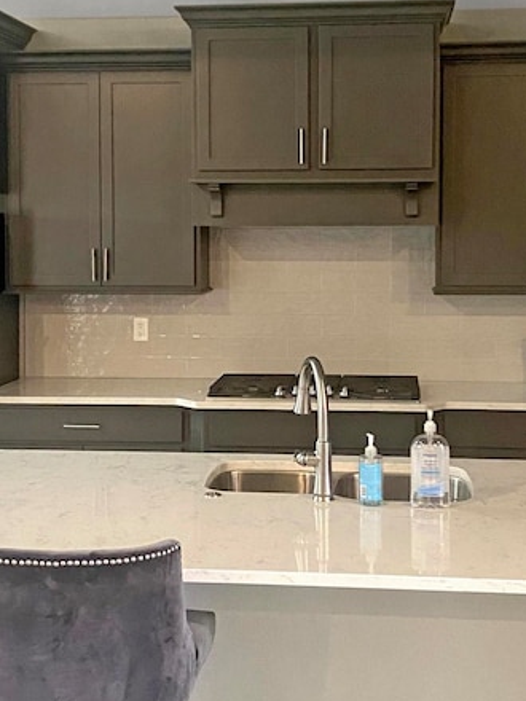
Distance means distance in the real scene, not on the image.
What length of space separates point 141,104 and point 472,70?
4.30ft

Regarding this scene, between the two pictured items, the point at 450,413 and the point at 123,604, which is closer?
the point at 123,604

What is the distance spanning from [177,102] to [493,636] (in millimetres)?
2703

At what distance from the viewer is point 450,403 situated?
4.28 meters

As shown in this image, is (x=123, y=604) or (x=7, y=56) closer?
(x=123, y=604)

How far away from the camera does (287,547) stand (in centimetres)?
231

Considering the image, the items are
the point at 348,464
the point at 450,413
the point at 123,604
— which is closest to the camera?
the point at 123,604

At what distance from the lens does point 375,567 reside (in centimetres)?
217

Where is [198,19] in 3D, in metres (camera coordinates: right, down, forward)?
(-0.25, -1.26, 4.41)

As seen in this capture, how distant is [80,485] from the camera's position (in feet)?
9.53

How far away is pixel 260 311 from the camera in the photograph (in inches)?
194

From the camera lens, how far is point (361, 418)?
429 centimetres

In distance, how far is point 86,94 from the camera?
4653mm

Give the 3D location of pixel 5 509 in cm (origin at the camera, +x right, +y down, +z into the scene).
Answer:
(-58, 36, 266)

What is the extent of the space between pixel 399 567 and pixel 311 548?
8.2 inches

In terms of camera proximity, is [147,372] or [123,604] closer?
[123,604]

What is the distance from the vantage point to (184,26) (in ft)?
15.9

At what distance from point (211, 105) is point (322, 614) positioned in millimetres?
2372

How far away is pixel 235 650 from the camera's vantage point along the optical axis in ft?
8.91

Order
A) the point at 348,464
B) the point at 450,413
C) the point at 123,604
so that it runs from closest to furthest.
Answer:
the point at 123,604 → the point at 348,464 → the point at 450,413

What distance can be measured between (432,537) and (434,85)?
2.42 meters

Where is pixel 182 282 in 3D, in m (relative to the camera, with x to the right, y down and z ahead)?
(-0.32, -0.27, 4.70)

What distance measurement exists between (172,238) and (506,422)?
4.92 ft
